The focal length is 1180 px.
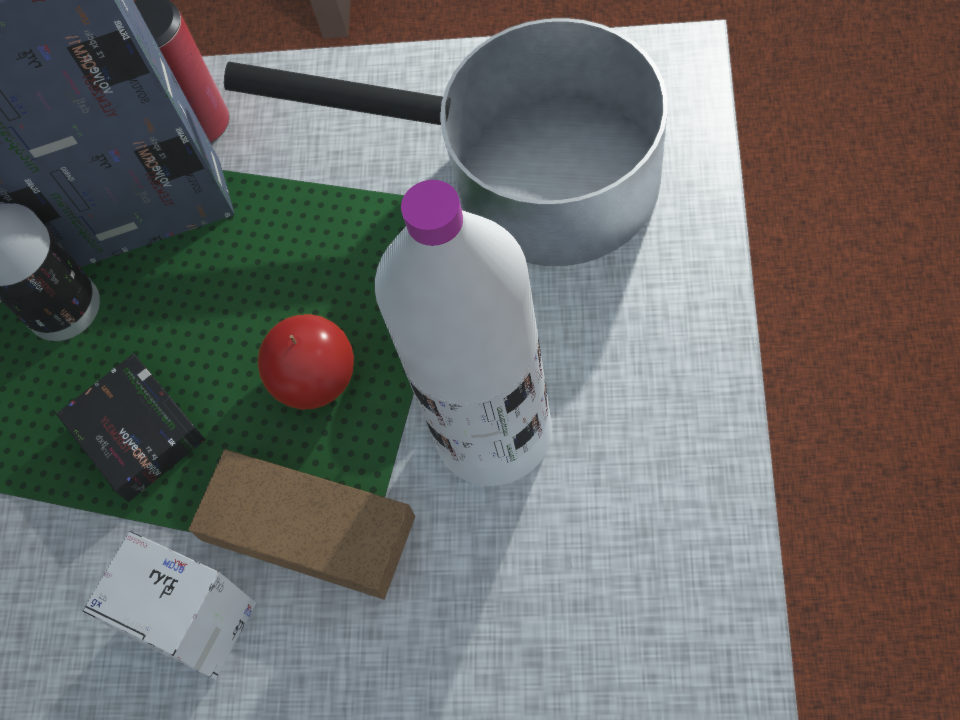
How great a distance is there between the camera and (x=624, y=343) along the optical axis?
898mm

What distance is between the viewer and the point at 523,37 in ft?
3.04

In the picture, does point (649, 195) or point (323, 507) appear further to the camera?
point (649, 195)

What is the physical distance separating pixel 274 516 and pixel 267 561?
37 millimetres

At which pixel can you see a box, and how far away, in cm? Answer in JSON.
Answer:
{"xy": [130, 428], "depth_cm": 88.2}

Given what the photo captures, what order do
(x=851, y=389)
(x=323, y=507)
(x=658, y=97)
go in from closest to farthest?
(x=323, y=507) < (x=658, y=97) < (x=851, y=389)

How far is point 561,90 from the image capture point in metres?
0.99

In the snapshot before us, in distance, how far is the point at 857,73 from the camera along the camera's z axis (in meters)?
2.04

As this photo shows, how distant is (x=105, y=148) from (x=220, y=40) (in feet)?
4.78

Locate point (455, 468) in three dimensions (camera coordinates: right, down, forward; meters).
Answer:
(-0.018, 0.078, 0.851)

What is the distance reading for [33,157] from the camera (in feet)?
2.80

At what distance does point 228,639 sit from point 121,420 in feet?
0.62

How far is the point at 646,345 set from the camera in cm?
89.5

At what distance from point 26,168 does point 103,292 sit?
0.455 feet

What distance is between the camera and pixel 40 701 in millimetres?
831

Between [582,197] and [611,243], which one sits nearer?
[582,197]

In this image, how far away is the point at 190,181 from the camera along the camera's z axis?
931 millimetres

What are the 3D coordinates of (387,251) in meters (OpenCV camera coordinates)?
(-0.052, -0.061, 0.668)
